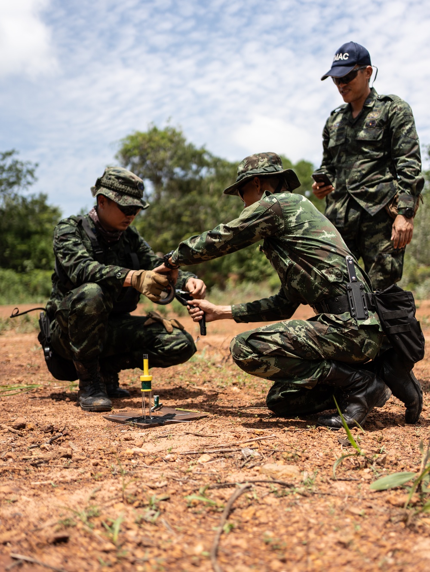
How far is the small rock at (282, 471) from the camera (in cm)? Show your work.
Endpoints: (260, 469), (300, 474)
Physical size ≈ 17.5 cm
Size in the image = √((300 − 260)² + (474 − 469)²) = 40 px
Focal length ≈ 520 px
Distance = focal length × physical size / size in the image = 520 × 17.5 / 40 = 227.5 cm
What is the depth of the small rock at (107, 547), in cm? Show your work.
Endpoints: (99, 549), (115, 546)
Physical size ≈ 5.2 cm
Size in the image = √((115 − 99)² + (549 − 546)²) = 16 px
Distance = focal length × physical size / size in the image = 520 × 5.2 / 16 = 169.0 cm
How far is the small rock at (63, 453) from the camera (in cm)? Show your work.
Endpoints: (55, 452), (72, 452)
Physical size ≈ 8.2 cm
Size in the image = 72 − 55 = 17 px
Distance = focal length × physical size / size in the image = 520 × 8.2 / 17 = 250.8 cm
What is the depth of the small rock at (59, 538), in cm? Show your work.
Endpoints: (47, 539), (69, 536)
Physical size ≈ 7.6 cm
Size in the image = √((69 − 47)² + (539 − 536)²) = 22 px
Distance = focal length × physical size / size in the image = 520 × 7.6 / 22 = 179.6 cm
